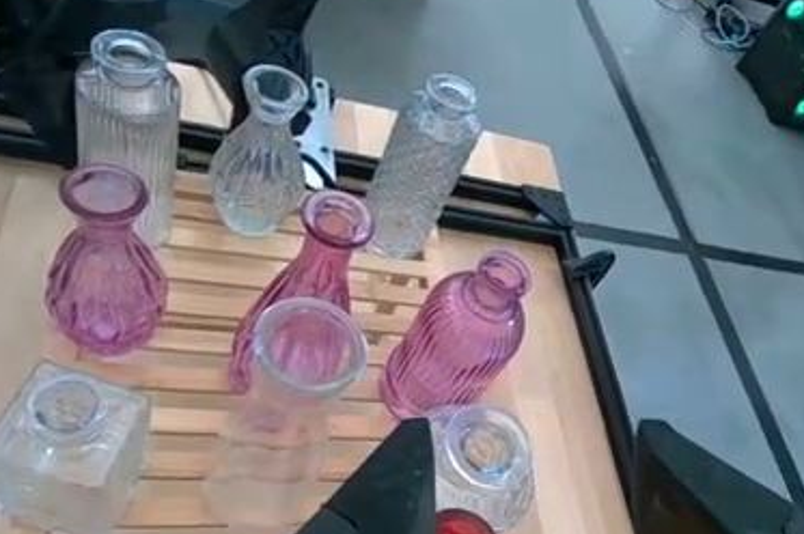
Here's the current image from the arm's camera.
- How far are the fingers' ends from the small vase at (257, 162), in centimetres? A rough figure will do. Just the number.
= 39
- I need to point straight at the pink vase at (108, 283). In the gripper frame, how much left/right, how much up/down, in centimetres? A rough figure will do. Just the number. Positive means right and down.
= (-19, 3)
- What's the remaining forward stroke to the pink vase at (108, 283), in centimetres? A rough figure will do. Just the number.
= 24
